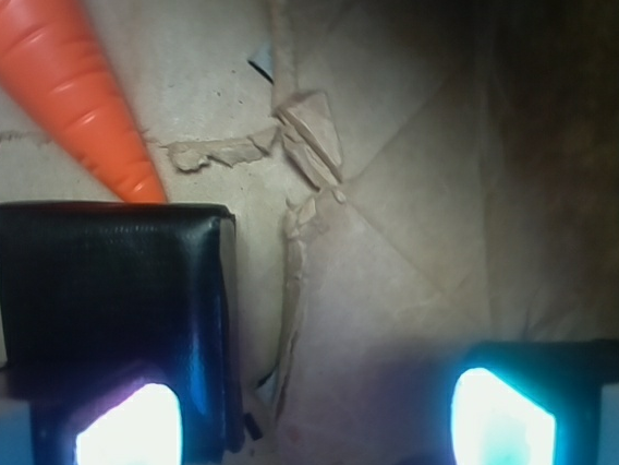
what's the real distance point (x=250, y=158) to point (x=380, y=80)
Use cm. 3.7 cm.
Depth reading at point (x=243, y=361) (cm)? 8.0 cm.
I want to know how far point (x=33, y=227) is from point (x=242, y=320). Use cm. 4.5 cm.
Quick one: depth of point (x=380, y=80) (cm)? 8.8 cm.
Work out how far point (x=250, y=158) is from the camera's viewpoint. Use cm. 8.1 cm.
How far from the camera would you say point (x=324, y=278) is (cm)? 8.4 cm.
